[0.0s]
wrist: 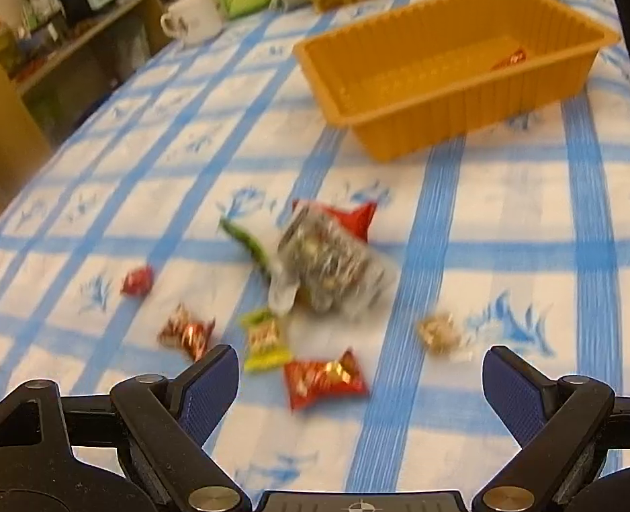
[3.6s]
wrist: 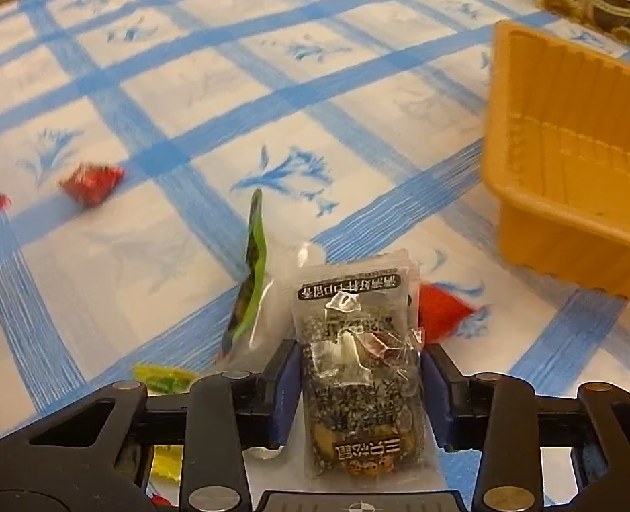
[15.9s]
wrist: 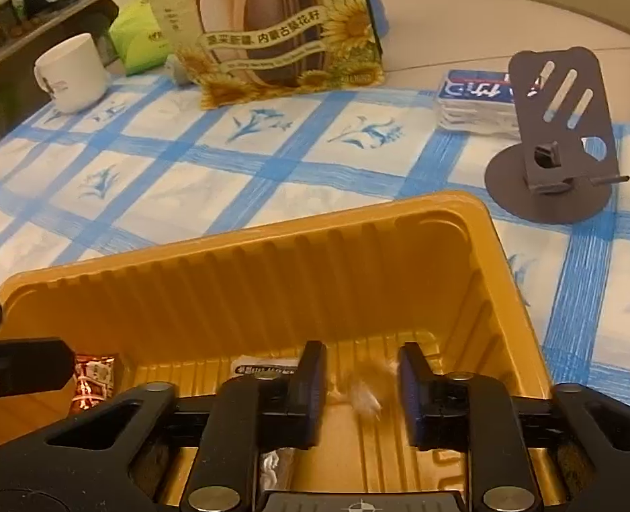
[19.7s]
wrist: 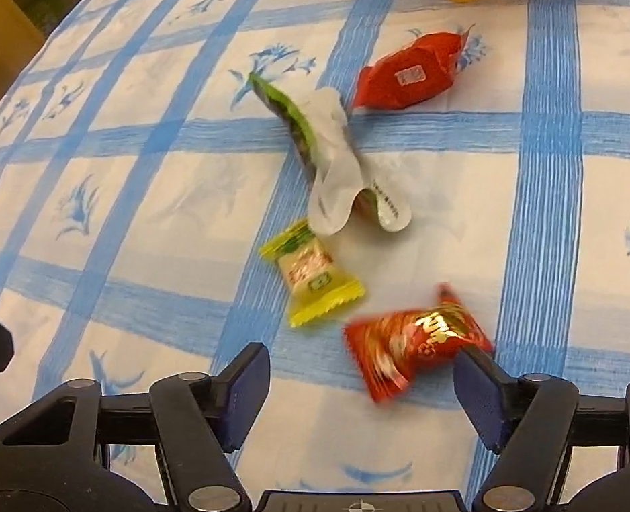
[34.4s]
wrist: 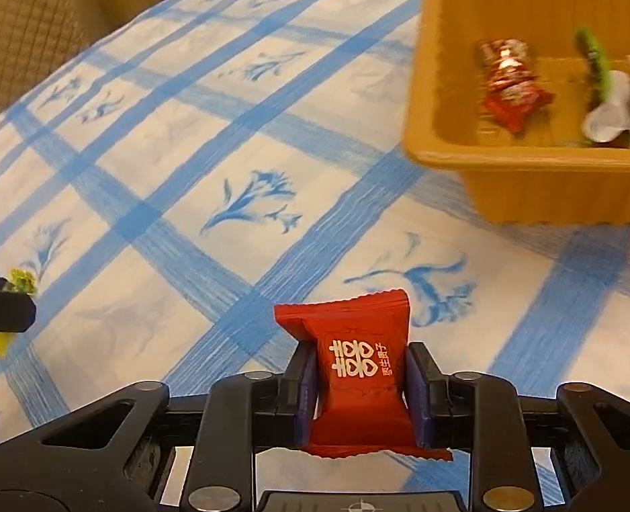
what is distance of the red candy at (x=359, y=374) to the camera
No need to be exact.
12 cm
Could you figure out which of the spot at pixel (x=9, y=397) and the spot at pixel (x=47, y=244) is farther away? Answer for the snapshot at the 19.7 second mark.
The spot at pixel (x=47, y=244)
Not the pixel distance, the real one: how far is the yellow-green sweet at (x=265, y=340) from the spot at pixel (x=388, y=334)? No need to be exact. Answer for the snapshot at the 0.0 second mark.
8 cm
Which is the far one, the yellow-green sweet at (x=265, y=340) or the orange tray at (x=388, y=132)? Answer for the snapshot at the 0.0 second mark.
The orange tray
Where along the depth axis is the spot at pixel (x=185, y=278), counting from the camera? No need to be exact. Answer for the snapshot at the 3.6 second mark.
24 cm
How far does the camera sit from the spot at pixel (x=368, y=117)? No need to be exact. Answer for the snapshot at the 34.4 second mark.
32 cm
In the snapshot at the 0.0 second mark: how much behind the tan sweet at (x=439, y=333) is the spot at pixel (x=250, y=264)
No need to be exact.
11 cm
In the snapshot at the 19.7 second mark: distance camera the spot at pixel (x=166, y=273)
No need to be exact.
26 cm
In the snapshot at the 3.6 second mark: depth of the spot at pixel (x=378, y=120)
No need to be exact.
34 cm
